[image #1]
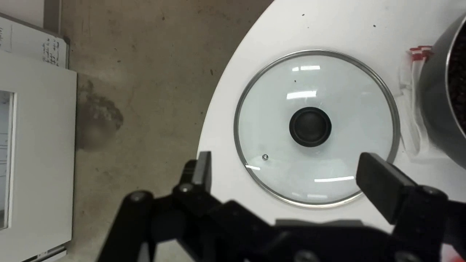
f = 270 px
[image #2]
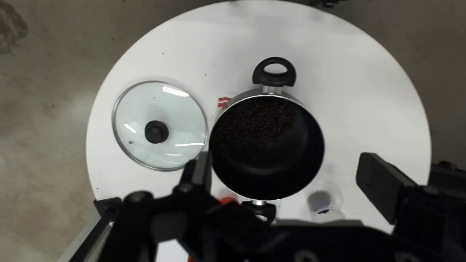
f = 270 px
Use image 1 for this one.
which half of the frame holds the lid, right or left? right
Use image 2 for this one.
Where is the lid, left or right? left
